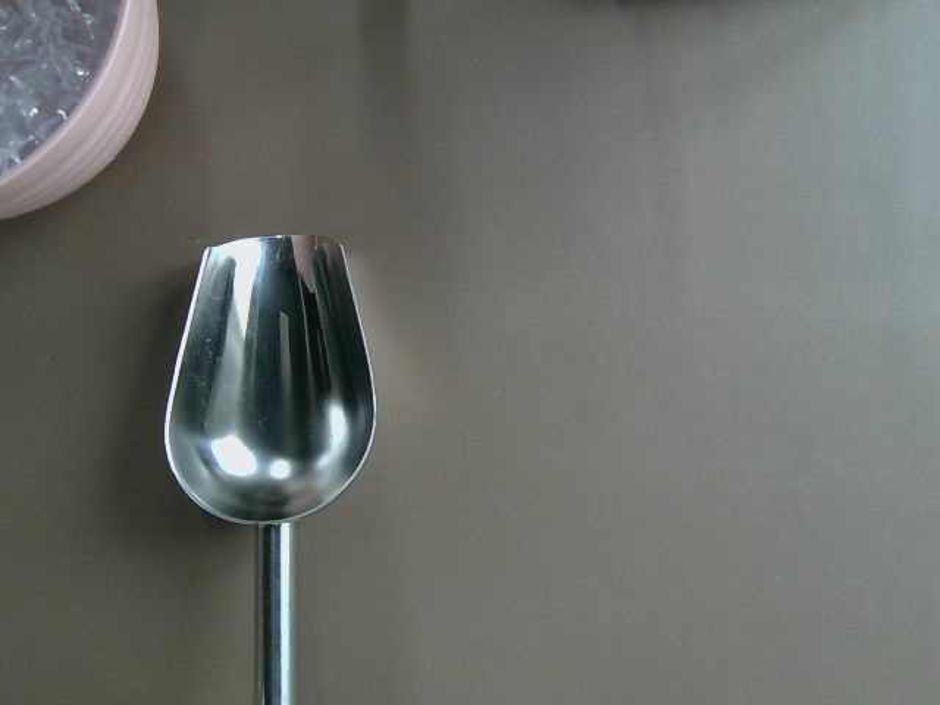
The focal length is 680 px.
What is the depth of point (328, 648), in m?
0.347
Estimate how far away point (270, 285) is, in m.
0.349
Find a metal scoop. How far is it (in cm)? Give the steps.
Location: (272, 382)
Edges: (166, 453), (352, 480)
Size in pixels = √((352 − 166)² + (480 − 453)²) = 188 px
True size ≈ 8.6 cm
Depth = focal length × true size / size in pixels = 680 × 8.6 / 188 = 31.1 cm
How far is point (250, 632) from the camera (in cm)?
34.7
